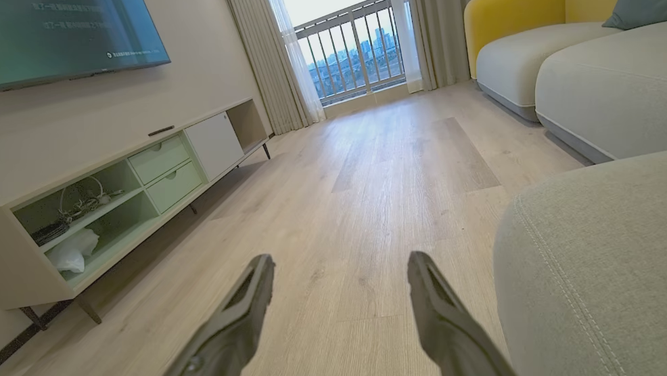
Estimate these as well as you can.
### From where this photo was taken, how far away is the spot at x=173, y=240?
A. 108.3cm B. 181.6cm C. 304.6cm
B

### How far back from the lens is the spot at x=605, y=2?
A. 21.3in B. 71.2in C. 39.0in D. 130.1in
B

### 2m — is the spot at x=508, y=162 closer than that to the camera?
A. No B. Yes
B

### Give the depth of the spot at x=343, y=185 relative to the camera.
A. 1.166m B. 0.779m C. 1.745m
C

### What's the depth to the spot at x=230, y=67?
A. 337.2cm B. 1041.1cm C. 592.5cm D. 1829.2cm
A

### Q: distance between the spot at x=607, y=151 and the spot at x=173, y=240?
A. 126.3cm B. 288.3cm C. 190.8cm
C

